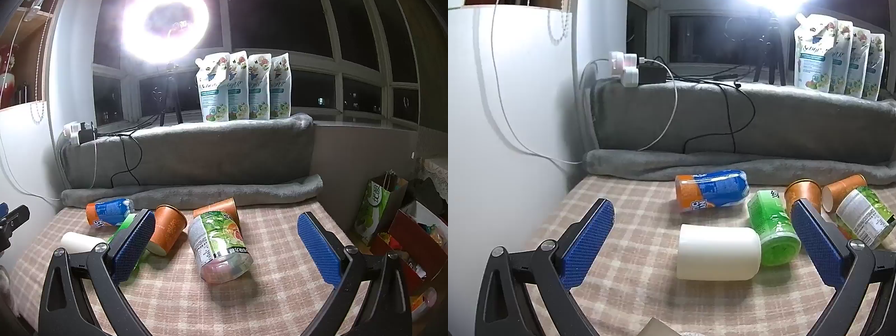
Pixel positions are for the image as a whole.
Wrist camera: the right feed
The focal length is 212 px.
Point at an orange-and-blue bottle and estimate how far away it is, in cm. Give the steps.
Pixel: (712, 191)
Opposite edges: (710, 172), (714, 207)
Size in pixels = √((714 - 710)² + (207 - 172)²) = 35 px
True size ≈ 6.1 cm
Distance from the camera = focal length · true size / size in pixels = 212 · 6.1 / 35 = 36.9 cm
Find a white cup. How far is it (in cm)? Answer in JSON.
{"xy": [719, 253], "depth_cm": 21.1}
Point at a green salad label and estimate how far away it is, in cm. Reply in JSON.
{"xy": [866, 218], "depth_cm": 23.2}
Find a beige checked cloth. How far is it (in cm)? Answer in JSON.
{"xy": [624, 295], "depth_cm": 19.6}
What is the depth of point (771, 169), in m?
0.431
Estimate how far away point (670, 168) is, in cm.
44.7
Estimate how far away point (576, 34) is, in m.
0.405
